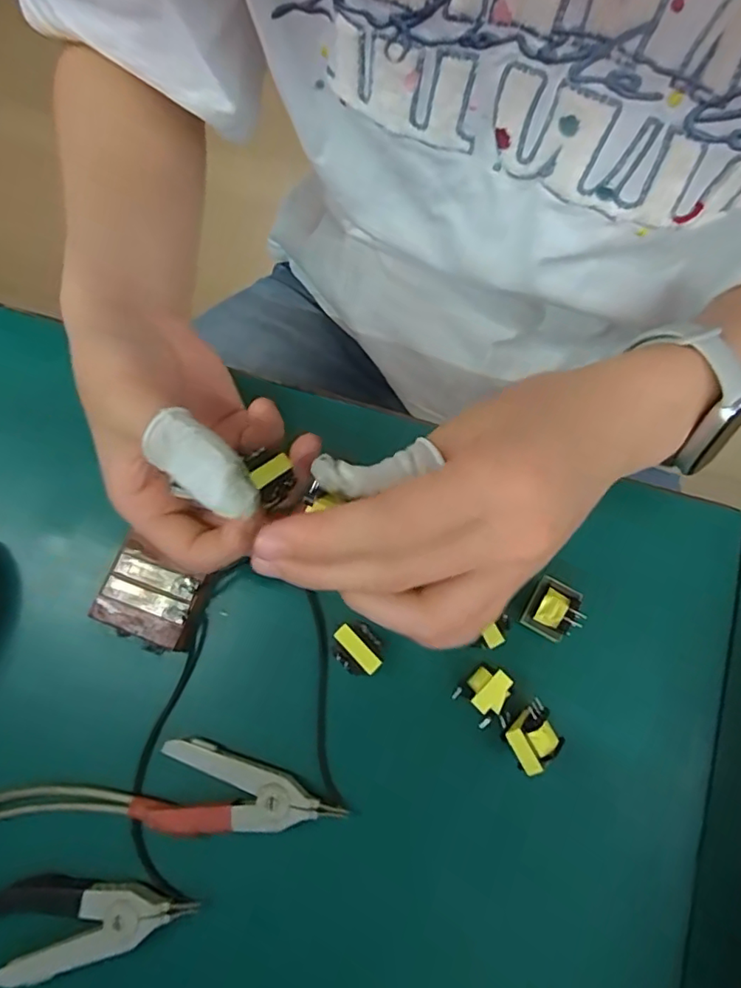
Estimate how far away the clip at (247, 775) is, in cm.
24.8
